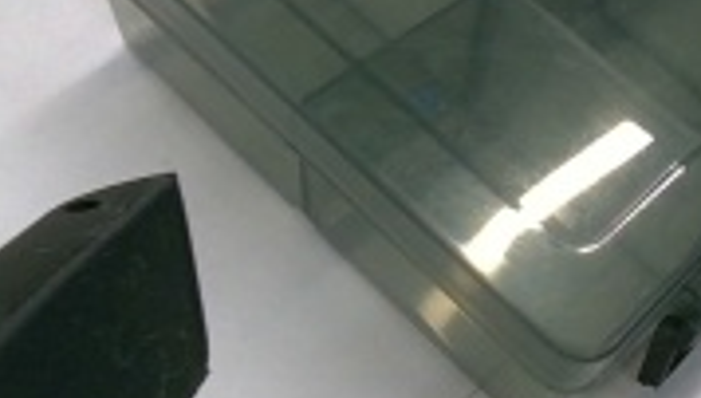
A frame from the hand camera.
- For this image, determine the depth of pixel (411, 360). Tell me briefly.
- About 16.8 cm from the camera.
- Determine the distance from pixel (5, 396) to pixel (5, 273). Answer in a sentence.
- I'd say 1.3 cm.
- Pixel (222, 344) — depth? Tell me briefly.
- Somewhere near 17.0 cm.
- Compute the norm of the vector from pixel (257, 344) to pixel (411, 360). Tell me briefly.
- Roughly 3.0 cm.
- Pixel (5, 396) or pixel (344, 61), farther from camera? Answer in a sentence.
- Pixel (344, 61) is the farther one.
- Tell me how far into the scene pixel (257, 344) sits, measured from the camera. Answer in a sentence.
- That's 17.0 cm.
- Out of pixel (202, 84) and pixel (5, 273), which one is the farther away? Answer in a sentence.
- Pixel (202, 84) sits farther back.
